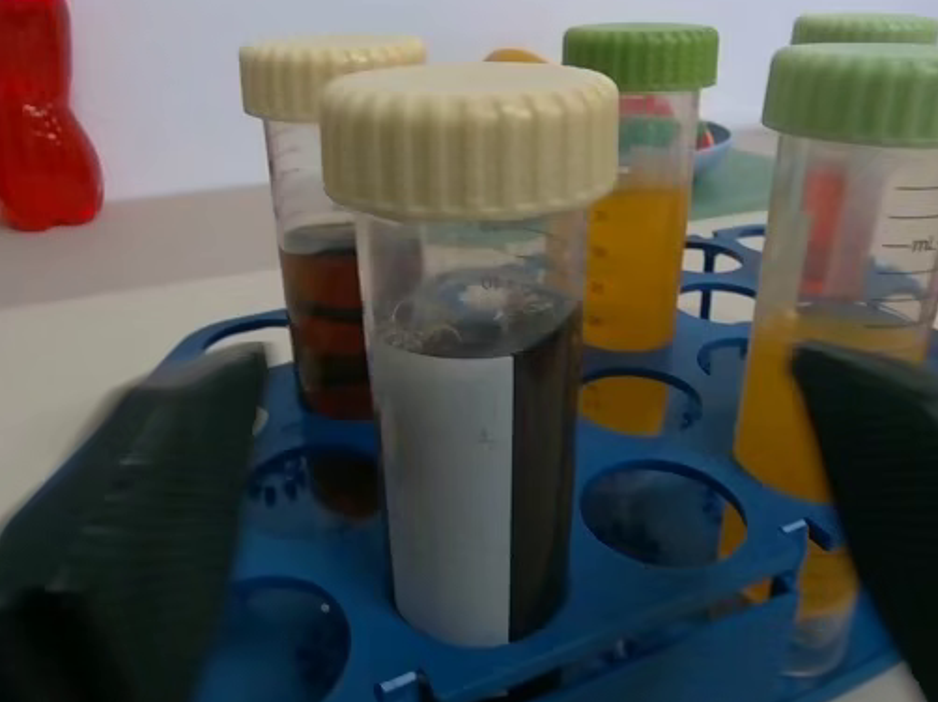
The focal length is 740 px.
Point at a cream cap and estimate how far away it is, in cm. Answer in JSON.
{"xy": [436, 140], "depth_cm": 8.0}
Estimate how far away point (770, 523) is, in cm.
12.7
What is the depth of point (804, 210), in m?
0.118
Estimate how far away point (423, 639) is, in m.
0.107
